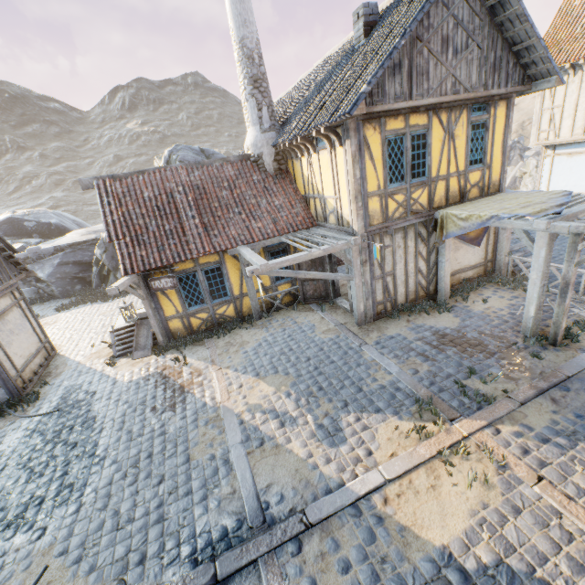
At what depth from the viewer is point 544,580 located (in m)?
3.52

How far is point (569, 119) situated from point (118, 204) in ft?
60.9

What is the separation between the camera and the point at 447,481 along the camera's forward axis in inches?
186

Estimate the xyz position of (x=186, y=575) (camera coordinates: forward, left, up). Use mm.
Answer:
(4133, 1492, -3997)

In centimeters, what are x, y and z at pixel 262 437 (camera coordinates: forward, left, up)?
(614, 62, -304)

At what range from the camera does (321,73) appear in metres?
10.9

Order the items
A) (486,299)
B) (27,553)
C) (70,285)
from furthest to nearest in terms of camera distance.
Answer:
(70,285)
(486,299)
(27,553)

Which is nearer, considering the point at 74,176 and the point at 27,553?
the point at 27,553

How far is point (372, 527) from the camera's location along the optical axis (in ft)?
14.2

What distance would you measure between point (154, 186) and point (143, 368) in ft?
20.2

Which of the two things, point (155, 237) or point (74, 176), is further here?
point (74, 176)

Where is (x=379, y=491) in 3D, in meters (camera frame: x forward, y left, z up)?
(4.77, -1.42, -3.24)

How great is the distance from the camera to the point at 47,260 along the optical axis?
18.7 metres

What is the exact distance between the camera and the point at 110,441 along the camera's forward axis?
6.76 metres

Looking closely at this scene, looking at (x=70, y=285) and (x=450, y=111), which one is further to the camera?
(x=70, y=285)

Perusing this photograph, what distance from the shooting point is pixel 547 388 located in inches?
234

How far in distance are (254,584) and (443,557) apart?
8.43 feet

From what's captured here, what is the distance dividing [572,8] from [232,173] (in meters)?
16.4

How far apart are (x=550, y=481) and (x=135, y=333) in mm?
11443

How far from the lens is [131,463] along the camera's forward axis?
6.11 meters

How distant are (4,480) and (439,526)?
8581 millimetres

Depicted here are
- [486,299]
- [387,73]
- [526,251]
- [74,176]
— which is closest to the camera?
[387,73]

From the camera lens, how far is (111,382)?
8.97 meters
